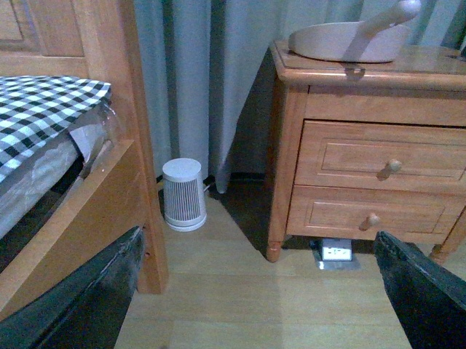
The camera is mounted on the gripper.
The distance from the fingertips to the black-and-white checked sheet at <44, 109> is 30.9 cm.
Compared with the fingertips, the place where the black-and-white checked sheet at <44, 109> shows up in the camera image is higher.
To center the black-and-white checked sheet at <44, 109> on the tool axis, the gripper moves 20.9 cm to the left and 2.0 cm down.
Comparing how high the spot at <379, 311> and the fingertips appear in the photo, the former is lower.
